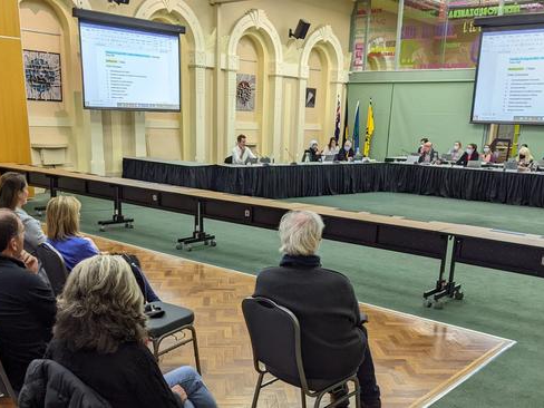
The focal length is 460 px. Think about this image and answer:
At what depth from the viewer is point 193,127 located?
36.3 feet

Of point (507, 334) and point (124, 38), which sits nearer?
point (507, 334)

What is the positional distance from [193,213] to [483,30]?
350 inches

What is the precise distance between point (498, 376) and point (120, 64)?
8.63 m

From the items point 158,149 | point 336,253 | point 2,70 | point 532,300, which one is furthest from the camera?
point 158,149

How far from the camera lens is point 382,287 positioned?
4.42 m

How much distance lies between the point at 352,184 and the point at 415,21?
236 inches

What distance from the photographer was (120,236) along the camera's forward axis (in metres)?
5.93

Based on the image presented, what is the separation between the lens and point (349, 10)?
14.2m

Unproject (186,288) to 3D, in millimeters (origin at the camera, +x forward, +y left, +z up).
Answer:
(4166, 765, -756)

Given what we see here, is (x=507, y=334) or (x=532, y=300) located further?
(x=532, y=300)

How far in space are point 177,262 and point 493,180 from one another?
7422 mm

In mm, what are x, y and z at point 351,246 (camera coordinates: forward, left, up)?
(5837, -1005, -541)

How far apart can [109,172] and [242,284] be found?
6.56 m

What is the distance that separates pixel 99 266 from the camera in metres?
1.29

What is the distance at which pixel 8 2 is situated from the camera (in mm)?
7437

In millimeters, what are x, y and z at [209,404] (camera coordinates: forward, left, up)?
(1660, 225, -716)

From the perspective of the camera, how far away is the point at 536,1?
11.3m

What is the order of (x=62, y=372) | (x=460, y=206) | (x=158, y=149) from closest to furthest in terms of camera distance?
(x=62, y=372)
(x=460, y=206)
(x=158, y=149)

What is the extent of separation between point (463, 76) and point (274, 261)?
936 cm

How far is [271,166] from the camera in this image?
877 cm

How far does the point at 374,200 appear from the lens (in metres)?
9.49
